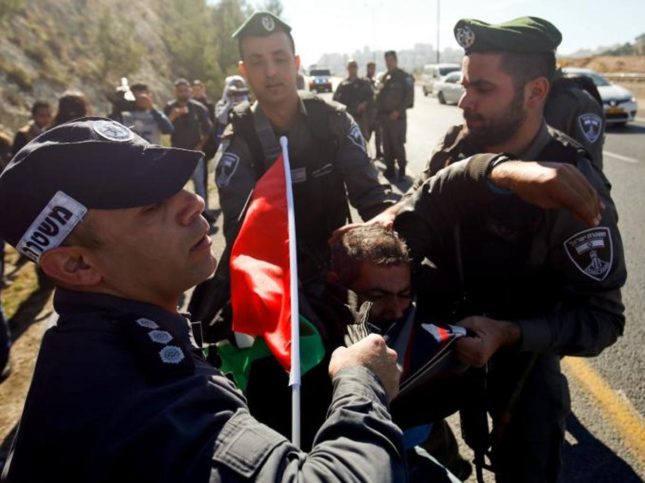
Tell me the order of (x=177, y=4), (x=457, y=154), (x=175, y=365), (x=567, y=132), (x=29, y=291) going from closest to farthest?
(x=175, y=365), (x=457, y=154), (x=567, y=132), (x=29, y=291), (x=177, y=4)

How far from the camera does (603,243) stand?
1.55 metres

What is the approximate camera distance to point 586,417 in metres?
2.66

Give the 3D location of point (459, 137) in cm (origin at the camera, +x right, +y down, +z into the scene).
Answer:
(65, -49, 216)

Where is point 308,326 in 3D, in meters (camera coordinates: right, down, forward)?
(-0.04, 0.27, 1.47)

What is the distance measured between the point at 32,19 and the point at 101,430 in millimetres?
25240

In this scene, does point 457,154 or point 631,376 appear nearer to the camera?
point 457,154

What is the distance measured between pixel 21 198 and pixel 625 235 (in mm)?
5838

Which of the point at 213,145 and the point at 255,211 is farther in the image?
the point at 213,145

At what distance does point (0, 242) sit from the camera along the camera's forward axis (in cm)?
357

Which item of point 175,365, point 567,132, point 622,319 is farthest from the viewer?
point 567,132

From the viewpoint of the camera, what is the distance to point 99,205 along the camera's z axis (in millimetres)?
1107

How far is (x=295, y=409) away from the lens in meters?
1.09

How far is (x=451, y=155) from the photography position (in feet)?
7.23

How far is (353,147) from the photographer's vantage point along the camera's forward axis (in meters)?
2.62

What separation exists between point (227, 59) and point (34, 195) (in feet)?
113

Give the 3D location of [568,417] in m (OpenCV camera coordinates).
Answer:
(1.46, 1.05, 2.67)

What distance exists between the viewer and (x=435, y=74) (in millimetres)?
26801

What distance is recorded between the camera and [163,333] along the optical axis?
109cm

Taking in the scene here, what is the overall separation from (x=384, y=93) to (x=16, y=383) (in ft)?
23.8

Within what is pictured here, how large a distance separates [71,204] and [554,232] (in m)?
1.52

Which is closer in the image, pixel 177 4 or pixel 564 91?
pixel 564 91

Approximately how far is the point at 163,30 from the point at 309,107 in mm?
35888
